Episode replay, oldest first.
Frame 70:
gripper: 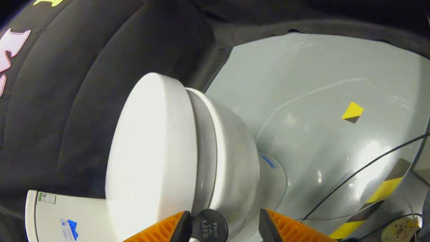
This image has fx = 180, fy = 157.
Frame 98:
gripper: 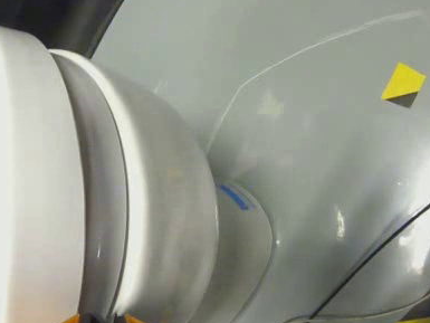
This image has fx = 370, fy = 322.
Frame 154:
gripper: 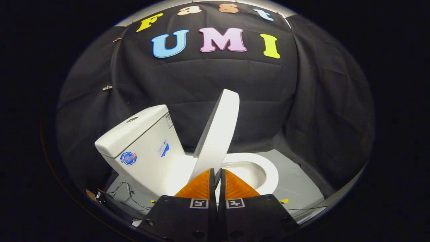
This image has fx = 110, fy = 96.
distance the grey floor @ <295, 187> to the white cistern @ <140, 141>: 95.1 cm
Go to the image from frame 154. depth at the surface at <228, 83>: 77.5 cm
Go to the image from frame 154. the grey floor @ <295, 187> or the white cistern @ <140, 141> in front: the white cistern
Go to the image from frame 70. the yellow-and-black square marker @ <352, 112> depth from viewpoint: 34.9 cm
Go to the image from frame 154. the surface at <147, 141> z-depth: 28.4 cm
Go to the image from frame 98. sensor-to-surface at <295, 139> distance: 49.2 cm
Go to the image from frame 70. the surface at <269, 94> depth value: 60.1 cm
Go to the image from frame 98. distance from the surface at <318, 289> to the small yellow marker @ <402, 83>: 30.0 cm
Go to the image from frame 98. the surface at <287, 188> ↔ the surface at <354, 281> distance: 16.6 cm
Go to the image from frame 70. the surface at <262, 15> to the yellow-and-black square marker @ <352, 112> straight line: 66.4 cm
